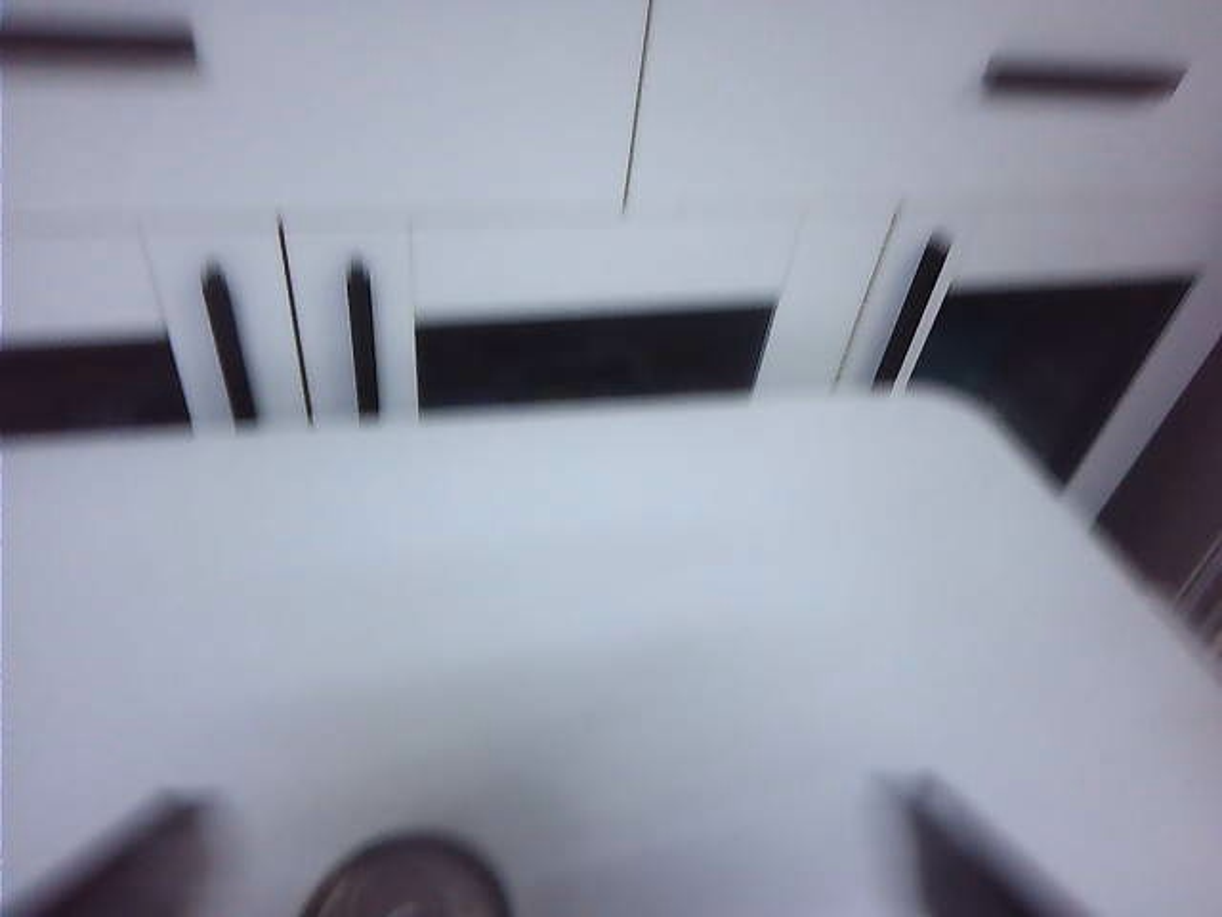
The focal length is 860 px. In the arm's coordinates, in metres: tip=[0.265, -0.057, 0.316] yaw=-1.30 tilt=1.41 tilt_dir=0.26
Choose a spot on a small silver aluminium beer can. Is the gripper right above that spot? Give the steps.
Small silver aluminium beer can: at (405, 885)
Spot straight below the gripper: below the picture
Gap right in the picture ≈ -0.033 m
Gap up in the picture ≈ 0.059 m
Picture right, in the arm's axes = (cos(yaw), sin(yaw)) = (cos(-1.30), sin(-1.30)) = (0.267, -0.964)
Picture up, in the arm's axes = (-sin(yaw), cos(yaw)) = (0.964, 0.267)
Move = gap right × picture right + gap up × picture up = -0.033 × (0.267, -0.964) + 0.059 × (0.964, 0.267) = (0.048, 0.048) m
Goal = tip + move = (0.265, -0.057) + (0.048, 0.048) = (0.313, -0.009) m
Distance to move = √(0.048² + 0.048²) = 0.068 m
Lined up (within 0.02 m)? 0.068 ≥ 0.02, so no
